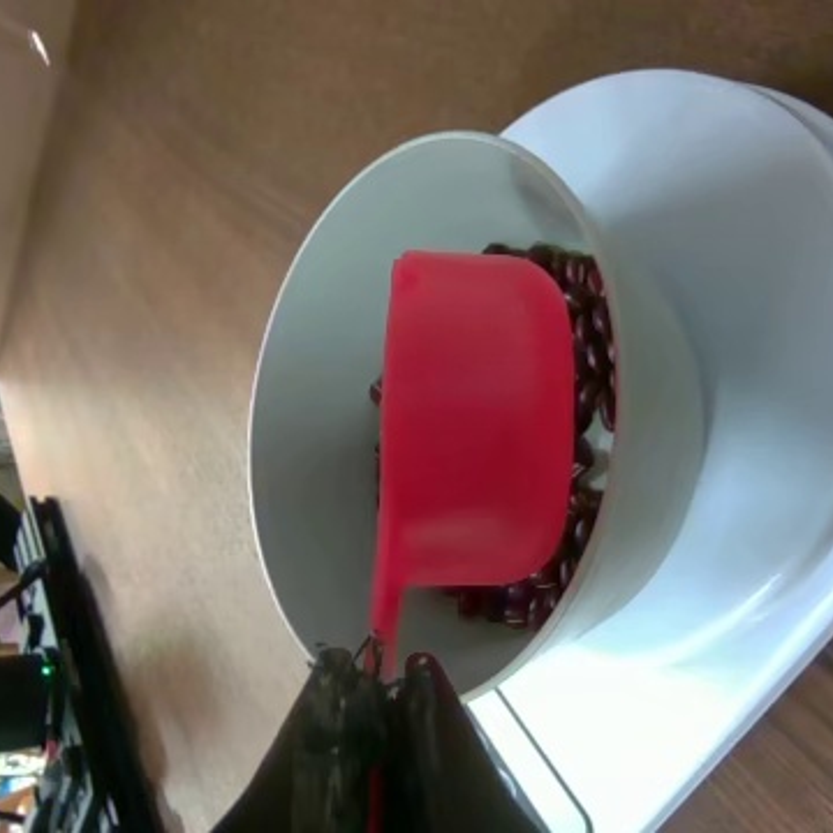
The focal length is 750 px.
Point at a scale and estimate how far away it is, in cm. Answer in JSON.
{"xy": [755, 209], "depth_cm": 14.9}
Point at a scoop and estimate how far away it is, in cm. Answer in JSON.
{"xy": [477, 359], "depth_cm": 10.1}
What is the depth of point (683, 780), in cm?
16.8
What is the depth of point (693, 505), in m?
0.153
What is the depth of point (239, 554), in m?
0.384
